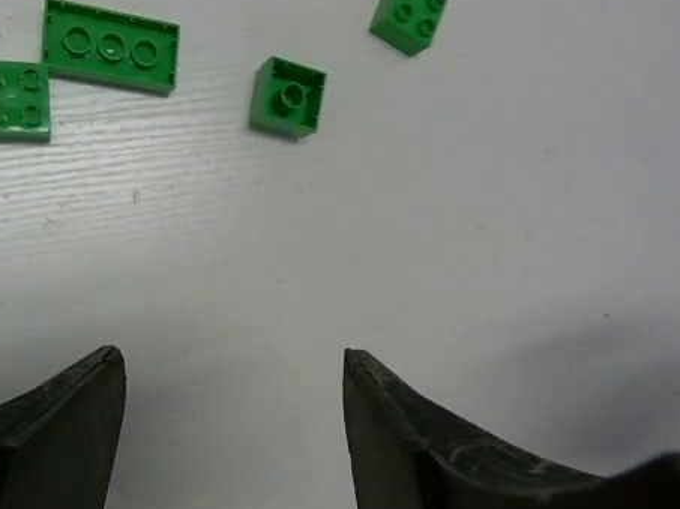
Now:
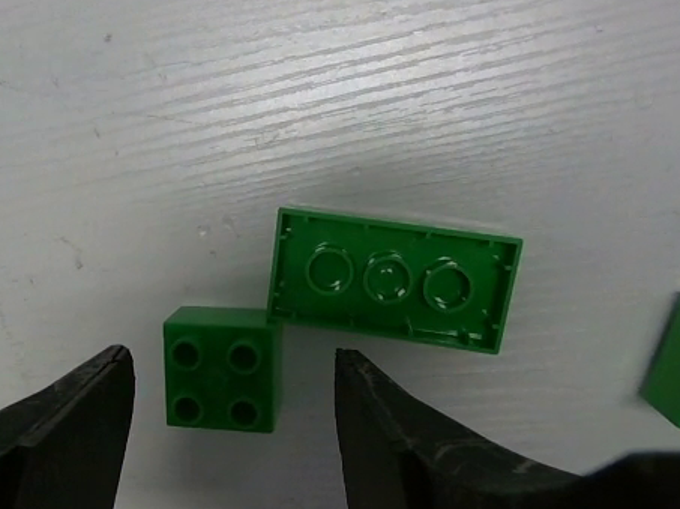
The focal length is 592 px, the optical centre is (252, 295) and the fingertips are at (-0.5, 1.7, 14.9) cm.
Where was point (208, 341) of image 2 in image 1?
[6, 68]
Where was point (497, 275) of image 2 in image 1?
[170, 45]
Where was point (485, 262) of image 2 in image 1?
[163, 37]
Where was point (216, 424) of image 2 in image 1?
[14, 121]
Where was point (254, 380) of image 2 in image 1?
[38, 93]
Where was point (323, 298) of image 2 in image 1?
[74, 57]
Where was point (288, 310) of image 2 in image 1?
[53, 63]
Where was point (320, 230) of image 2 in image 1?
[69, 16]
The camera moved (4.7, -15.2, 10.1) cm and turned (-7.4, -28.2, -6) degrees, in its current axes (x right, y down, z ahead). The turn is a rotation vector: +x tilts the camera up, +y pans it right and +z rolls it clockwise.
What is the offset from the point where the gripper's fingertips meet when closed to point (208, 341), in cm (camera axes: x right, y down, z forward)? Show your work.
Match in image 1: (6, 68)
Lens distortion: small
Without the rotation = (6, 68) rotated by (7.4, 28.2, 6) degrees = (334, -16)
Parallax in y = -16 - 341 = -357 px
Pixels from centre = -16 - 295 = -311 px
Depth = (focal length · move down - pixels from centre · move ahead) / parallax = (592 · (-15.2) - (-311) · 10.1) / (-357) = (-8998.4 - (-3141.1)) / (-357) = -5857.3 / (-357) = 16.4 cm
Right of the camera = (x - centre x) · depth / focal length = (208 - 252) · 16.4 / 592 = -1.2 cm
Down from the camera = (y - centre y) · depth / focal length = (341 - 295) · 16.4 / 592 = 1.3 cm
Offset = (right, down, depth) - fingertips = (-1.2, 1.3, 16.4) - (-0.5, 1.7, 14.9) = (-0.7, -0.4, 1.5) cm
Would closing now pinch that exact spot? maybe
